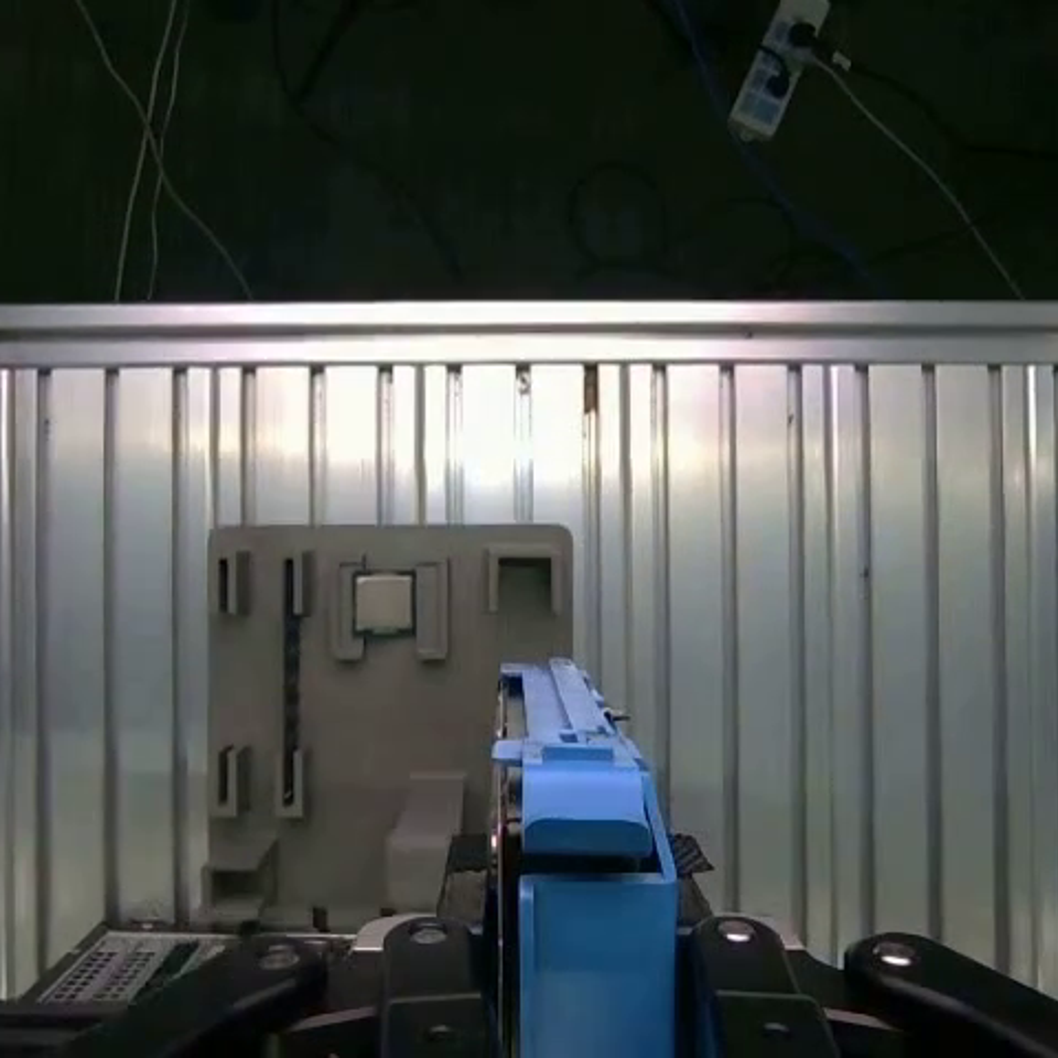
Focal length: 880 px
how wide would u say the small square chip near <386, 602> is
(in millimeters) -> 33 millimeters
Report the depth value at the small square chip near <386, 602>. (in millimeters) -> 490 millimeters
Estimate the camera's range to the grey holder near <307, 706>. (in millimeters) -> 497 millimeters
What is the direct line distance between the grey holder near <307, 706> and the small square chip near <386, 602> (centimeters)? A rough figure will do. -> 8 centimeters
